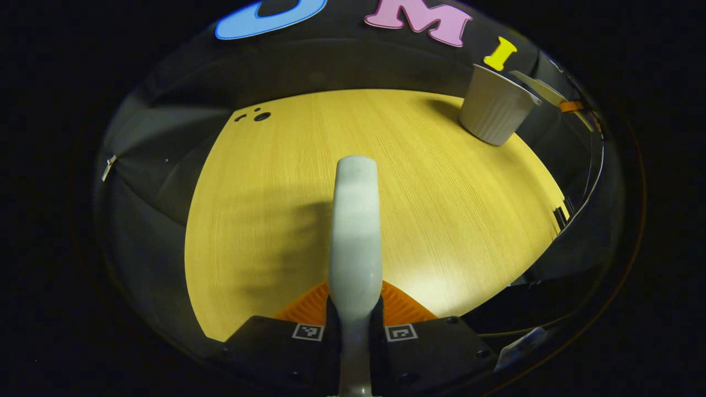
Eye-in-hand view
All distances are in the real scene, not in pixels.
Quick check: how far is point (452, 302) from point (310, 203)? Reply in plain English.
Point (452, 302) and point (310, 203) are 26.5 centimeters apart.
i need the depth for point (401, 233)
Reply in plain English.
The distance between the lens and point (401, 233) is 23.5 centimeters.
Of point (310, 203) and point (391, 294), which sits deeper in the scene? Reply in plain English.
From the camera's viewpoint, the farther of point (310, 203) and point (391, 294) is point (310, 203).
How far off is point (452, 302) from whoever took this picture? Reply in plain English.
The estimated depth of point (452, 302) from the camera is 18.0 centimeters.
